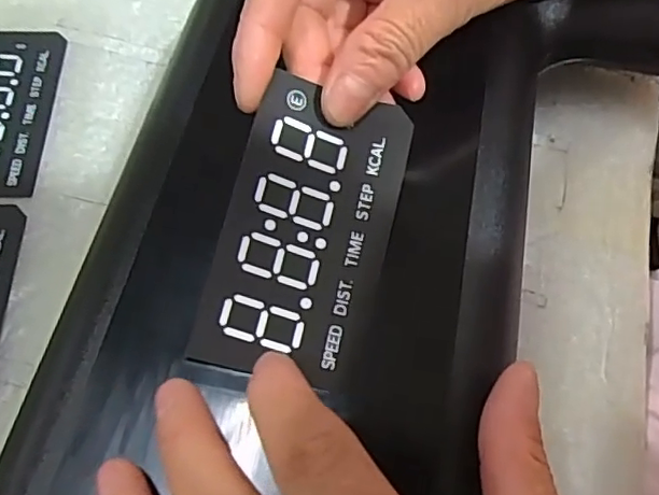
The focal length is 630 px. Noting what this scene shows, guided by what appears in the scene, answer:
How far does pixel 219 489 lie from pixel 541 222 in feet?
0.58

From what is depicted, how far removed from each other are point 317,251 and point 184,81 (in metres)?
0.09

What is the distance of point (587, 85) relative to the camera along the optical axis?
28.8 centimetres

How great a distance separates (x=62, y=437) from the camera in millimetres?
167

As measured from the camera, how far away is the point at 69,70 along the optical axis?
289mm

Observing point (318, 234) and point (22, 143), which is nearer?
point (318, 234)

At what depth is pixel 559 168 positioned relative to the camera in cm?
27.0

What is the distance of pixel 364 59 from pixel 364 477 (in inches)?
4.73

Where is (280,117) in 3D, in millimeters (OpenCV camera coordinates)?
(-15, -40, 195)

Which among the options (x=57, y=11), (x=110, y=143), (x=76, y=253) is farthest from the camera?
(x=57, y=11)

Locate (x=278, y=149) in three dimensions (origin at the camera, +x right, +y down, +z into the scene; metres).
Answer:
(-0.016, -0.030, 0.193)

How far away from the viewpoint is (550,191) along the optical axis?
265 mm

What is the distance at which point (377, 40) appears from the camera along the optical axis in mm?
185

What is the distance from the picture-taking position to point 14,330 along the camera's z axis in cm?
23.3

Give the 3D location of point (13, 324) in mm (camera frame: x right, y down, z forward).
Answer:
(-118, 29, 234)

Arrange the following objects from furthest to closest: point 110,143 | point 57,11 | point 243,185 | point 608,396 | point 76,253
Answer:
point 57,11
point 110,143
point 76,253
point 608,396
point 243,185

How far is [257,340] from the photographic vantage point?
17.9 centimetres

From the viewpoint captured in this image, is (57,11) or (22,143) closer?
(22,143)

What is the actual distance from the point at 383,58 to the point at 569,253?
118mm

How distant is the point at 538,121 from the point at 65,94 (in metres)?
0.21

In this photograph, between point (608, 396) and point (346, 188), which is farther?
point (608, 396)

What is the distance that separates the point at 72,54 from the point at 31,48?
0.02m

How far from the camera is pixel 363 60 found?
0.615ft
